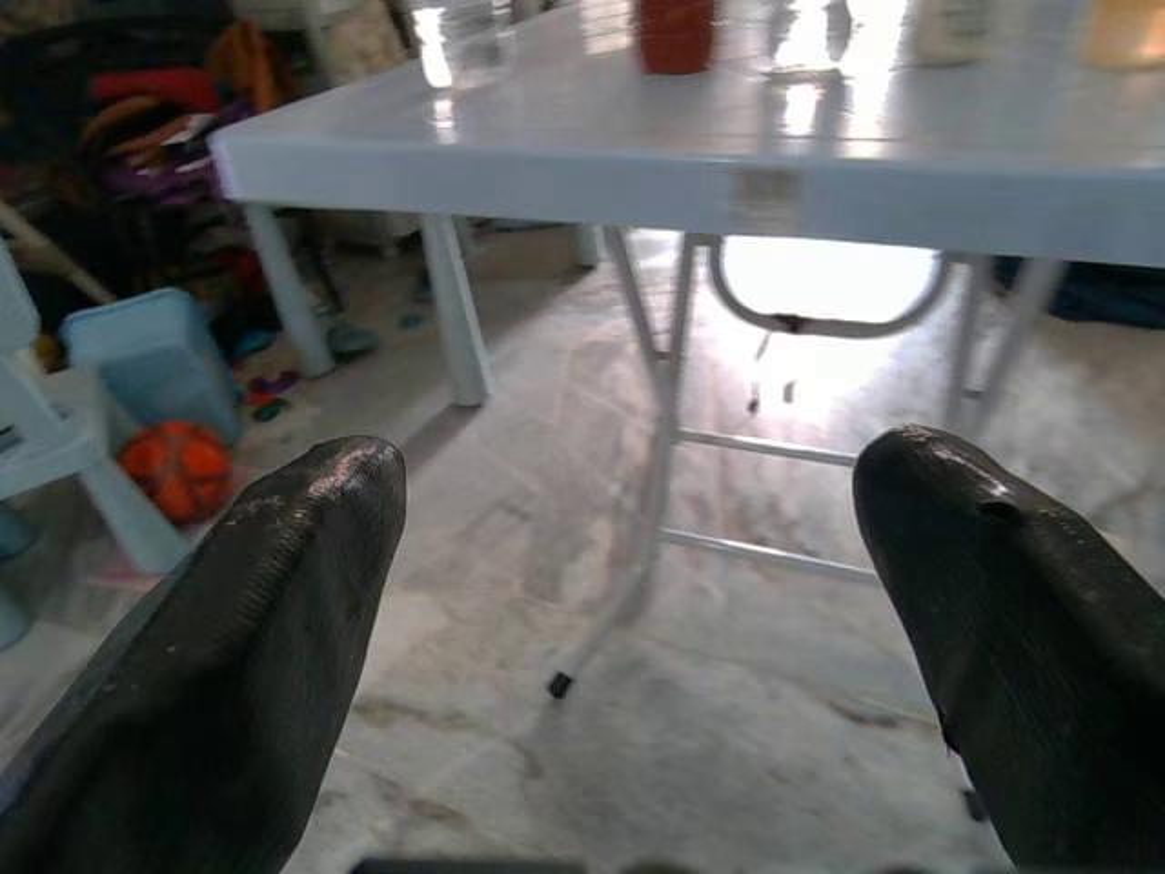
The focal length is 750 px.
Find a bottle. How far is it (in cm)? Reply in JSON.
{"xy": [674, 31], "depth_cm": 50.7}
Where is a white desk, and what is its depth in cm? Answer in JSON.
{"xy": [729, 172], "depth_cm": 37.1}
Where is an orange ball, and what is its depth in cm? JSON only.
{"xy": [175, 467], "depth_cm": 123.8}
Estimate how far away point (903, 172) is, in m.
0.34
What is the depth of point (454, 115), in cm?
47.5
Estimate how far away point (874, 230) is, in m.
0.36
